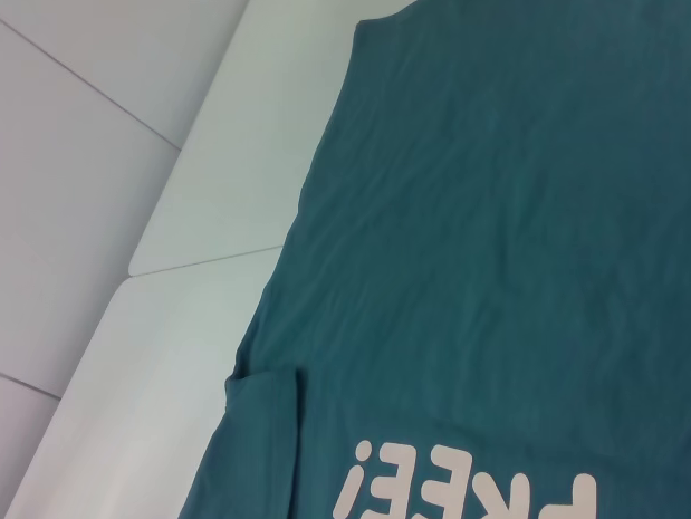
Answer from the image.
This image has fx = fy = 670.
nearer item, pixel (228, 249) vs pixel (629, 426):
pixel (629, 426)
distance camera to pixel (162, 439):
62.6 cm
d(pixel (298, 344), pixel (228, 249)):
21.8 cm
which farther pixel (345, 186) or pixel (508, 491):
pixel (345, 186)
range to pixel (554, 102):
48.1 cm
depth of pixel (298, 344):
54.6 cm
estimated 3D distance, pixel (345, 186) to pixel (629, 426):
35.3 cm
